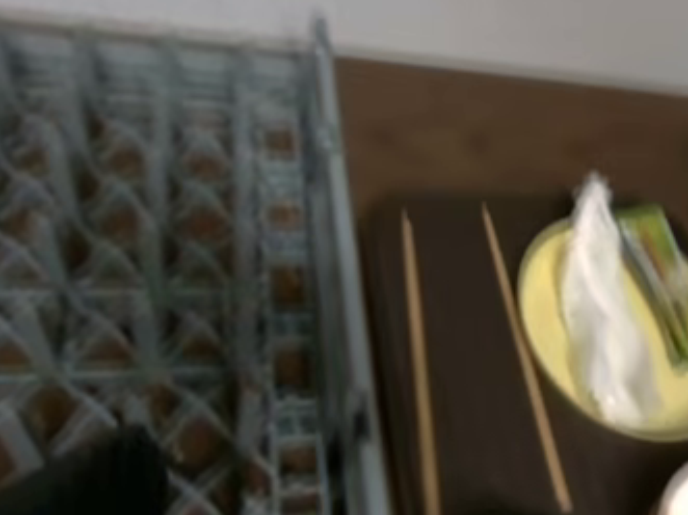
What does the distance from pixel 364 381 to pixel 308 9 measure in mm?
378

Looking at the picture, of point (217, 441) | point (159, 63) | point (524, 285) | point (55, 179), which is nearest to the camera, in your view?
point (217, 441)

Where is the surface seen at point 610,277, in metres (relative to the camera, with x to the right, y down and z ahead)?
(0.215, 0.016, 0.521)

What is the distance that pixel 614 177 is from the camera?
0.617m

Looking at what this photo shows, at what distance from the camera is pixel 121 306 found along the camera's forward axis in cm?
45.2

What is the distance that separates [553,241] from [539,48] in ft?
0.761

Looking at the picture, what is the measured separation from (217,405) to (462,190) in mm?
274

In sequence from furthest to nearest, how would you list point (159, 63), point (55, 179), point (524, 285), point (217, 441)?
point (159, 63), point (524, 285), point (55, 179), point (217, 441)

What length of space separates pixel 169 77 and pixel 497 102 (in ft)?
0.992

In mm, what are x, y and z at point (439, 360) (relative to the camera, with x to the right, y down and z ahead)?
(69, 72, 476)

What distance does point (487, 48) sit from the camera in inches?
25.43

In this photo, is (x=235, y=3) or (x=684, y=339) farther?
(x=235, y=3)

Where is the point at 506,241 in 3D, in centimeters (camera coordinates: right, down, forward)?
(13.4, -1.3, 54.4)

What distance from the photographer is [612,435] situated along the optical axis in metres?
0.463

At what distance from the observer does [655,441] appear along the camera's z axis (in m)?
0.464

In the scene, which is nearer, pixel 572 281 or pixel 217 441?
pixel 217 441

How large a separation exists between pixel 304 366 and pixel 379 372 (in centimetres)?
5.2

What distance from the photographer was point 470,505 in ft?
1.390

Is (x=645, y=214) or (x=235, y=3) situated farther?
(x=235, y=3)

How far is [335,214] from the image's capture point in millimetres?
414

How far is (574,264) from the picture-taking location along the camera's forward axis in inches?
20.33

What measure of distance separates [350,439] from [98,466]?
0.909 ft

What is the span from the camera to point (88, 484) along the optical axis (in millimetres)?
88
